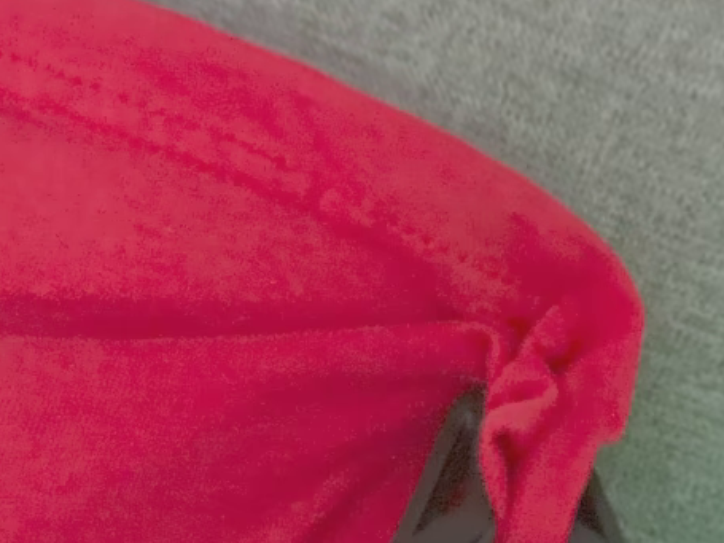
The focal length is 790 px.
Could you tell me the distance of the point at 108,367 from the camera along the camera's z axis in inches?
4.53

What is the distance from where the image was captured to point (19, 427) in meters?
0.116

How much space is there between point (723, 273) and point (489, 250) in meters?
0.033

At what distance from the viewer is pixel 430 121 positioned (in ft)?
0.384

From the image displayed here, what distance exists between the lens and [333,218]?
0.112 m

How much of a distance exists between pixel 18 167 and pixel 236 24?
38mm

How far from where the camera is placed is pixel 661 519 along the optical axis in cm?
9.8

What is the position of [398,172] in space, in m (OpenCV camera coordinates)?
(0.005, -0.013, 0.108)

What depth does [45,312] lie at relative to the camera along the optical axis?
0.388 feet

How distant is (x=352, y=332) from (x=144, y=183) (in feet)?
0.123

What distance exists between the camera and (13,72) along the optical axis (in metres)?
0.123

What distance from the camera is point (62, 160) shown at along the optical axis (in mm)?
122

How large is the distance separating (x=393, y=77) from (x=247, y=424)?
0.054 meters

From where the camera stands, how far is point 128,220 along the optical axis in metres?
0.118

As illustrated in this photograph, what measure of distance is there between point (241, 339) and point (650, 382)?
56 millimetres

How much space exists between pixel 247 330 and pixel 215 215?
0.056 feet

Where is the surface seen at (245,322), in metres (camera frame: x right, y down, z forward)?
(-0.015, 0.007, 0.113)

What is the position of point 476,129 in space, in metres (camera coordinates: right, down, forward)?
(0.017, -0.021, 0.115)
